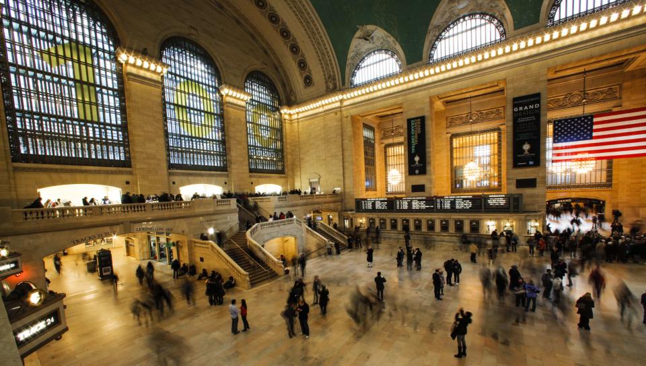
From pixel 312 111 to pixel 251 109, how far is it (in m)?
6.11

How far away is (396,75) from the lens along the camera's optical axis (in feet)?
69.3

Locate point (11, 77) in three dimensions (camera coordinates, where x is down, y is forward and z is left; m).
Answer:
(-5.03, 12.30, 14.91)

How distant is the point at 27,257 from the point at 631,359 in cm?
1682

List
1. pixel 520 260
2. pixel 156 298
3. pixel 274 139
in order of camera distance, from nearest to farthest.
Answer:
pixel 156 298 → pixel 520 260 → pixel 274 139

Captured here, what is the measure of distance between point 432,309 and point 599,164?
2286cm

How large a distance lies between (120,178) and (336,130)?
17.2 metres

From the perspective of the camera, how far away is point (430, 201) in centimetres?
1856

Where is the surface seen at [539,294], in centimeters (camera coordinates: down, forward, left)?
(379, 872, -735)

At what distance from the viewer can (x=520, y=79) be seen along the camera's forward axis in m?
17.1

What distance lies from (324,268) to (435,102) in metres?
16.8

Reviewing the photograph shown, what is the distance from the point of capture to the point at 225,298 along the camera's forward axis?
392 inches

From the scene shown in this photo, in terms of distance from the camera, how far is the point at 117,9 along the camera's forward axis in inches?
619

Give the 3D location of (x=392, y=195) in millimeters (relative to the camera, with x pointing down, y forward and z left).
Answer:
(1369, 29016, -7870)

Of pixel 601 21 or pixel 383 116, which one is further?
pixel 383 116

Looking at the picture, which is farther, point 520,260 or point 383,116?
point 383,116

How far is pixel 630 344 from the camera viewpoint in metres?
5.88

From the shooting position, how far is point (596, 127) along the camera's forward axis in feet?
47.9

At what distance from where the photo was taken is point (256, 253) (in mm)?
13266

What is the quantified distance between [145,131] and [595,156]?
27100 millimetres

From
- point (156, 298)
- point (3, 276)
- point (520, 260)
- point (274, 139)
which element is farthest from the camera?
point (274, 139)

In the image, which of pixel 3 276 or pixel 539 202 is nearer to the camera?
pixel 3 276

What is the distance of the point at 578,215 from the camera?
19.0 metres
